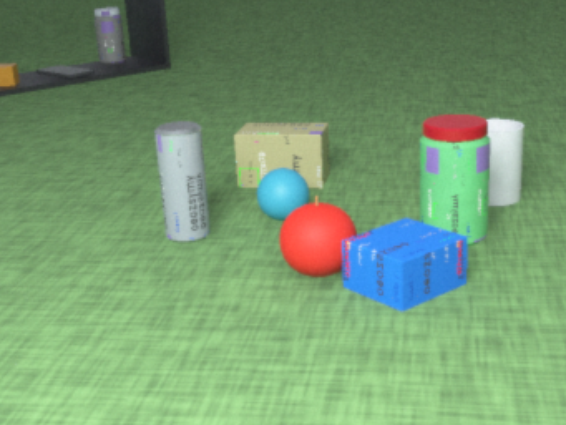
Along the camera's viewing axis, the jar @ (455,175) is 95.4 centimeters out.
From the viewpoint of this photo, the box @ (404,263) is 82.5 centimeters away.
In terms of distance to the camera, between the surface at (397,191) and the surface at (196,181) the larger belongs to the surface at (397,191).
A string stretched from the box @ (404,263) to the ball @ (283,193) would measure 27.1 centimeters.
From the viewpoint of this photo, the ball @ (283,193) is 106.2 centimeters away.
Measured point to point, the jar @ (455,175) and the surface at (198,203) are 29.2 centimeters apart.
